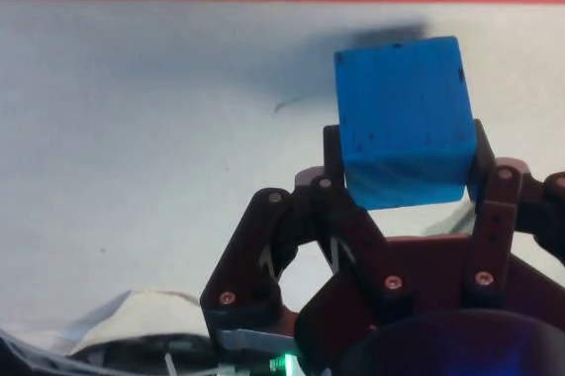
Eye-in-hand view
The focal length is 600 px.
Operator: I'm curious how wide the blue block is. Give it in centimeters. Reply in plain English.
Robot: About 4.6cm across.
